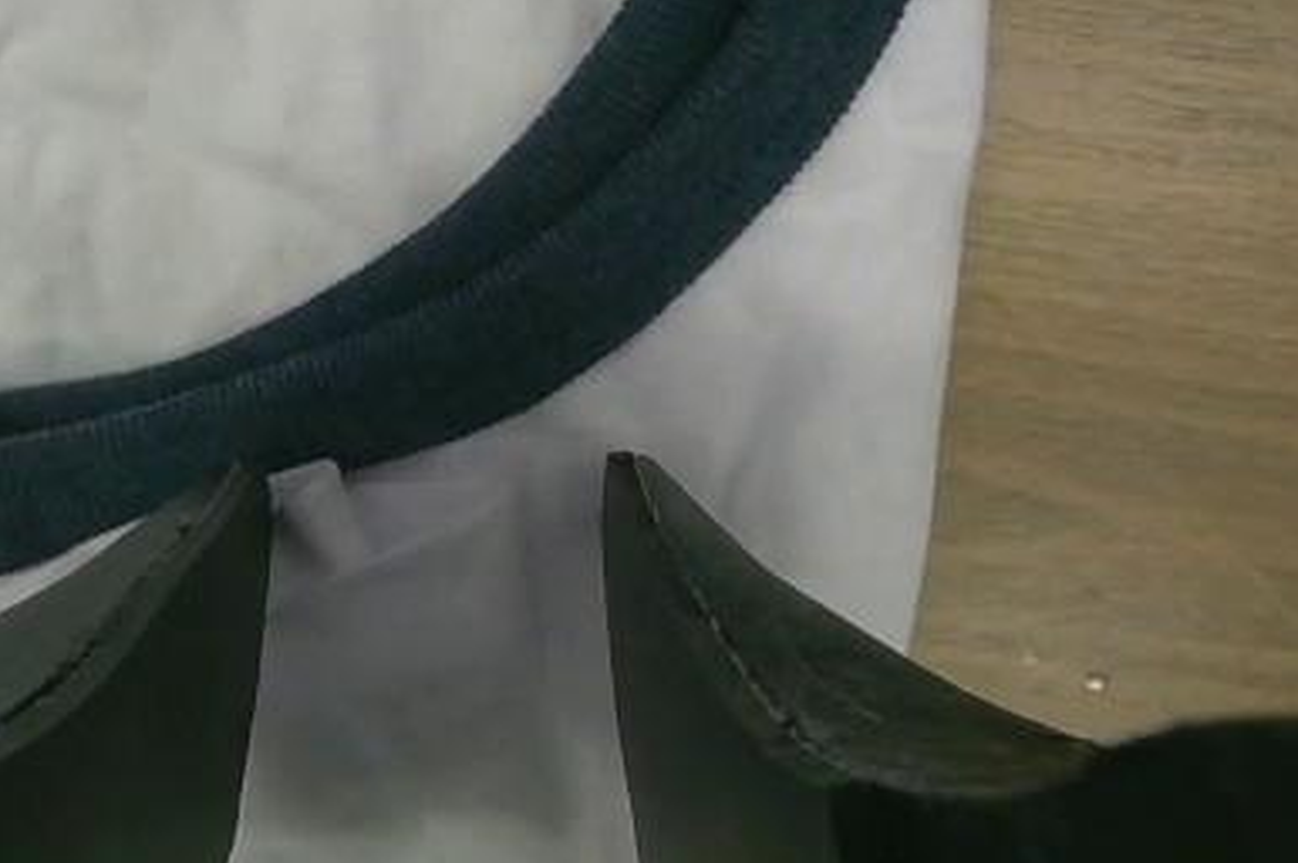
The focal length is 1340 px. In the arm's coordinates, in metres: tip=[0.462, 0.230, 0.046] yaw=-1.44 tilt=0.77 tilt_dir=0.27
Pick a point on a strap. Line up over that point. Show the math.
Strap: at (760, 18)
Where the gripper would land: (435, 484)
Gap right in the picture ≈ 0.035 m
Gap up in the picture ≈ 0.050 m
Picture right, in the arm's axes = (cos(yaw), sin(yaw)) = (cos(-1.44), sin(-1.44)) = (0.130, -0.991)
Picture up, in the arm's axes = (-sin(yaw), cos(yaw)) = (0.991, 0.130)
Move = gap right * picture right + gap up * picture up = 0.035 * (0.130, -0.991) + 0.050 * (0.991, 0.130) = (0.054, -0.028) m
Goal = tip + move = (0.462, 0.230) + (0.054, -0.028) = (0.516, 0.202) m
Length of the move = sqrt(0.054^2 + (-0.028)^2) = 0.061 m
Lined up before the move (within 0.02 m)? 0.061 >= 0.02, so no
